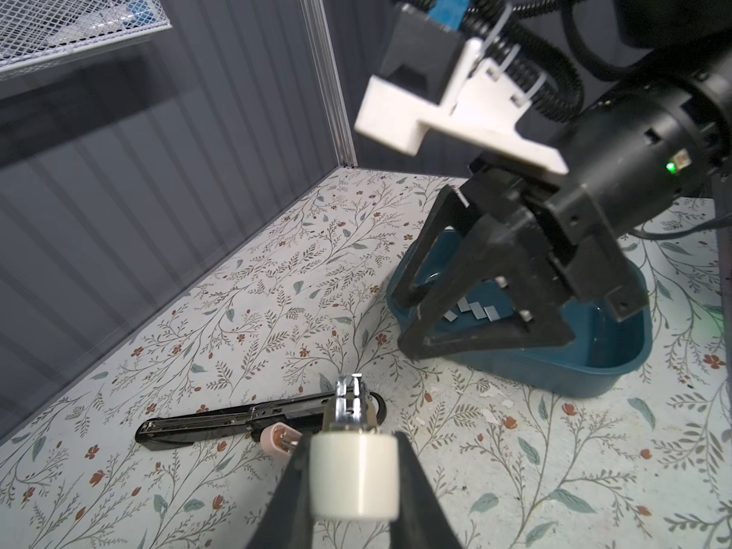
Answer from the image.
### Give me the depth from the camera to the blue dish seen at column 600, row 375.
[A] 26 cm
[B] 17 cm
[A]

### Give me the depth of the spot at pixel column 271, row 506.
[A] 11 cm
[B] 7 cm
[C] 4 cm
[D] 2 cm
[B]

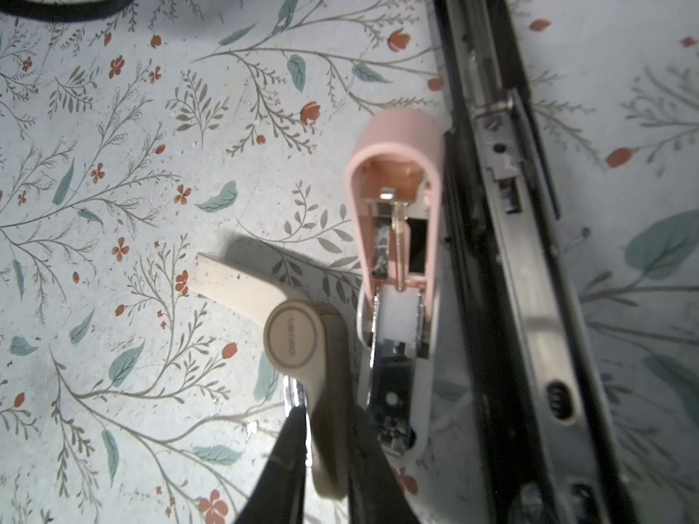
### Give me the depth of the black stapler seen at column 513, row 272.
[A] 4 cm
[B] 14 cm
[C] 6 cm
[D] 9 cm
[D]

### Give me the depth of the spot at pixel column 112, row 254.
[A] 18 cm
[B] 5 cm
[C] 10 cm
[A]

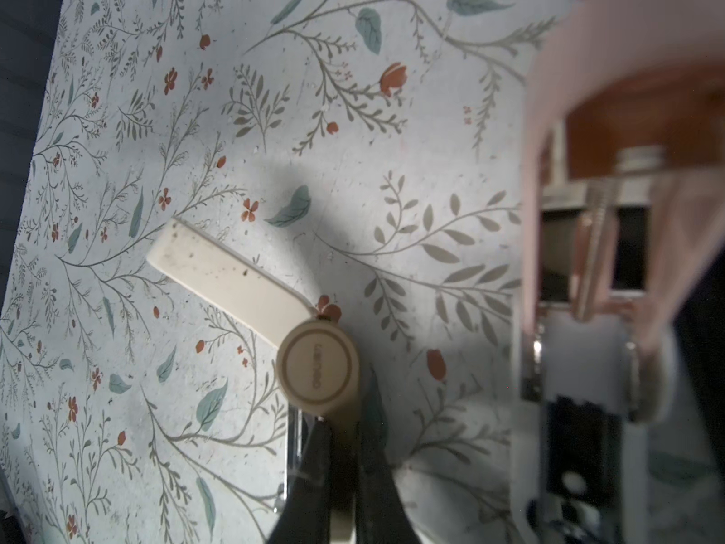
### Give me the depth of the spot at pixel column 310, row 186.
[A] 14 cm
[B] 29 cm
[A]

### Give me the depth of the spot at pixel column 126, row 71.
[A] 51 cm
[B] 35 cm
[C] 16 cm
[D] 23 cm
[D]

